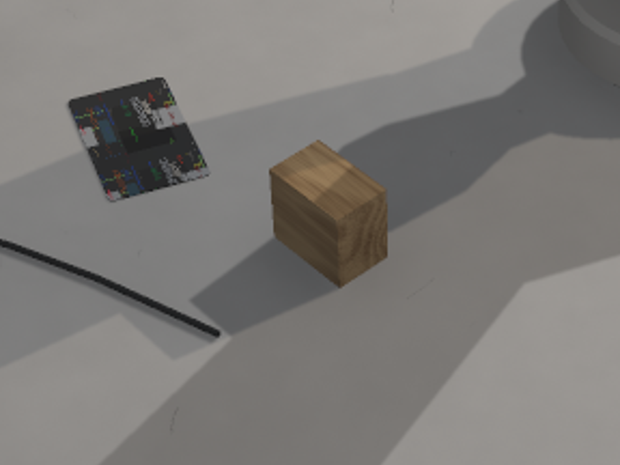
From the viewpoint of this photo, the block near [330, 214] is eight hundred seventy-three millimetres away.
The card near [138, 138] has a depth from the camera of nine hundred eighty-five millimetres.
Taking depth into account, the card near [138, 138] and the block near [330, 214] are one hundred fifty-five millimetres apart.
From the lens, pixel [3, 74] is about one thousand twenty-nine millimetres away.
